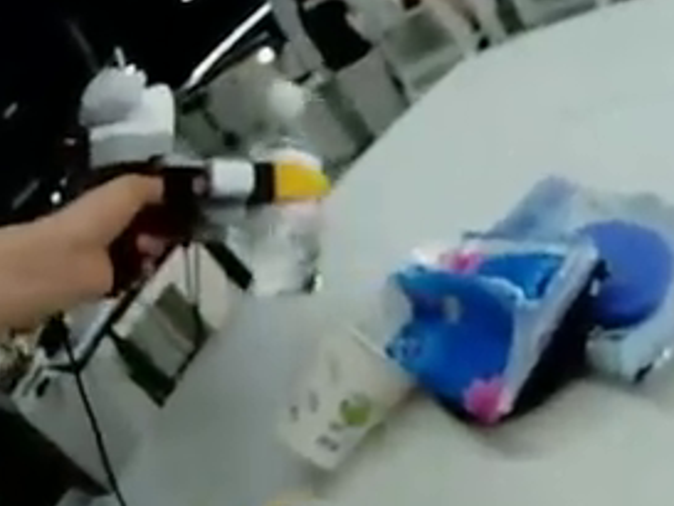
In the comparison between the point at x=460, y=304 and the point at x=588, y=169, the closer to the camera is the point at x=460, y=304.
In the comparison between the point at x=332, y=136 and the point at x=334, y=215, the closer to the camera is the point at x=334, y=215.
In the comparison between the point at x=477, y=482 and the point at x=104, y=144, the closer to the camera is the point at x=477, y=482.
Measured from the camera, the point at x=598, y=290 is 26 cm away.
The point at x=460, y=304 lies at a distance from the point at x=334, y=215 of about 48 cm.
